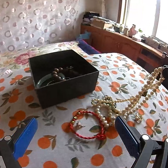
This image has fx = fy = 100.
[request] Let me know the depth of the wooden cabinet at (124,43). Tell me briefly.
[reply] It's 50.4 inches away.
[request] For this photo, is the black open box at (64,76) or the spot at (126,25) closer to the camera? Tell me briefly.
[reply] Looks like the black open box at (64,76).
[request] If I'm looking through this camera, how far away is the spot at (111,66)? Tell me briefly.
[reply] Roughly 13.2 inches.
